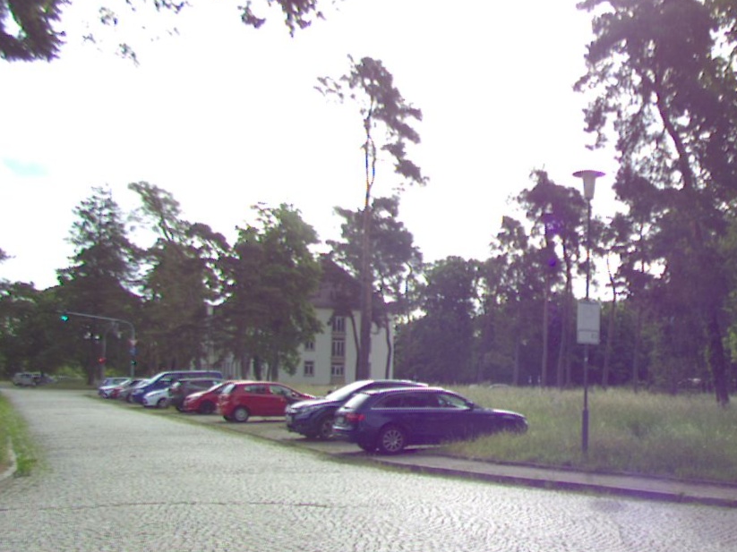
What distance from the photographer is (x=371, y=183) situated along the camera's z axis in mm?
59138

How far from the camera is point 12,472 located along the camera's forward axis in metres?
15.9

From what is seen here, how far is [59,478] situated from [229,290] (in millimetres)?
62474

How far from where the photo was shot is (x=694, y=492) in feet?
41.7

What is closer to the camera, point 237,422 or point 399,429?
point 399,429

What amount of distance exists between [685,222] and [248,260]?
4821 cm

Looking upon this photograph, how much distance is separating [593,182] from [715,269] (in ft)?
81.6

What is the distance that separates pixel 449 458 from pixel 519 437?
148cm

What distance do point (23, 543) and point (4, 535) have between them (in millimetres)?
625

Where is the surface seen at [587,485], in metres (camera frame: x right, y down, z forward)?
(3.38, 3.16, 13.39)

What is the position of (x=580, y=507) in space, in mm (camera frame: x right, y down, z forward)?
(2699, 2874, 11004)

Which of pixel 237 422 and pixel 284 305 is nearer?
pixel 237 422

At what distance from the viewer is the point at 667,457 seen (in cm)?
1433

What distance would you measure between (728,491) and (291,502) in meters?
6.53

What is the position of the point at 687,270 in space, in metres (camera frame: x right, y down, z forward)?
(13.75, -0.34, 37.05)

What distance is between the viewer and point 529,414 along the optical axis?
80.4 feet

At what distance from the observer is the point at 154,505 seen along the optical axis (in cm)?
1156

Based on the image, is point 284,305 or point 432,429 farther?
point 284,305

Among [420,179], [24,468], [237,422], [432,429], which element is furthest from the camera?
[420,179]

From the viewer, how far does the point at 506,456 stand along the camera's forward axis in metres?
16.9

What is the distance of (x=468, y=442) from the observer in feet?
61.8

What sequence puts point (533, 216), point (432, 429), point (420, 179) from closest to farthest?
point (432, 429)
point (420, 179)
point (533, 216)

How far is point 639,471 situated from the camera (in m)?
14.2
